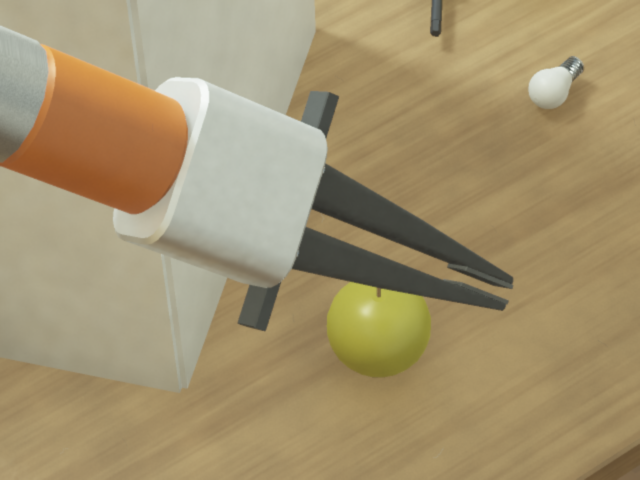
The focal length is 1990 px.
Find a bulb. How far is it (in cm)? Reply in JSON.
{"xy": [554, 83], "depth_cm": 129.7}
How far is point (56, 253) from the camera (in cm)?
110.1
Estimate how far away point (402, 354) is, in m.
1.15
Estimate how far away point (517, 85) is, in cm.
133.1
